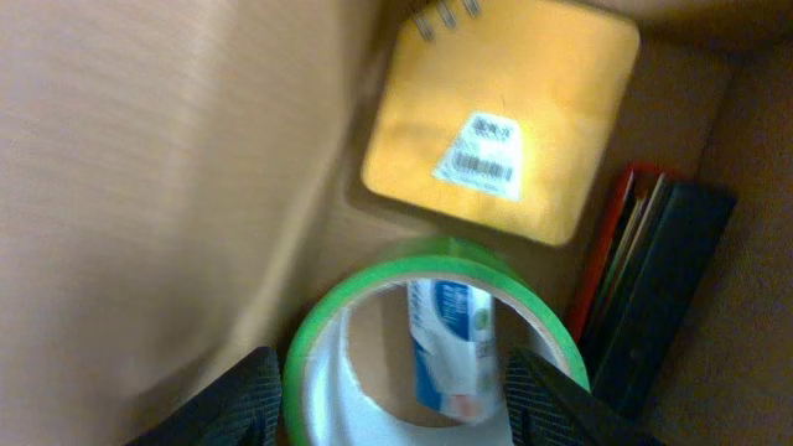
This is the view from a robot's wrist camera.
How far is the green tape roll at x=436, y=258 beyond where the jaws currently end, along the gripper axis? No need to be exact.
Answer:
3 centimeters ahead.
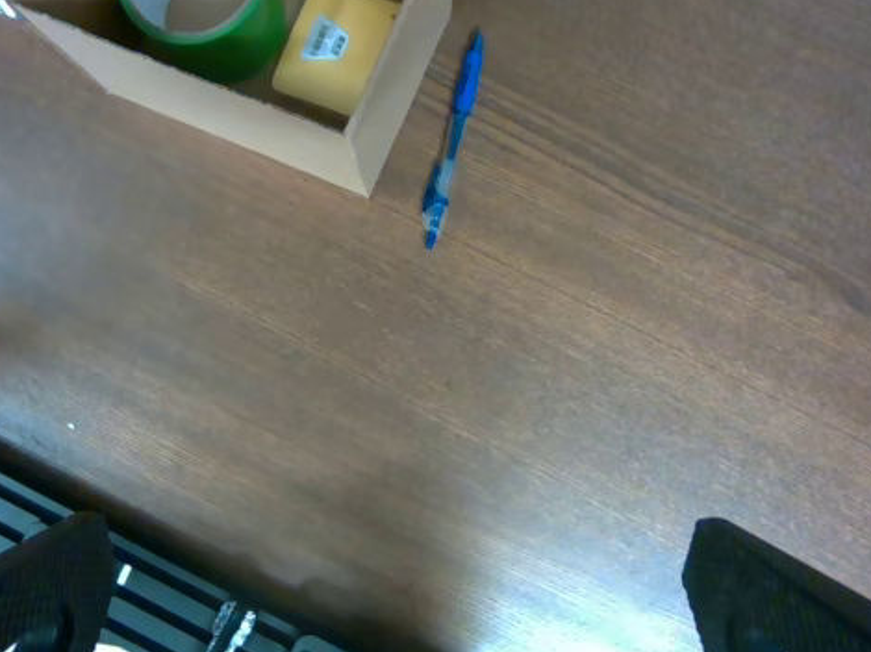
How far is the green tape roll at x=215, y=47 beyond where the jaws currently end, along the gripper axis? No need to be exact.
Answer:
32 centimeters ahead.
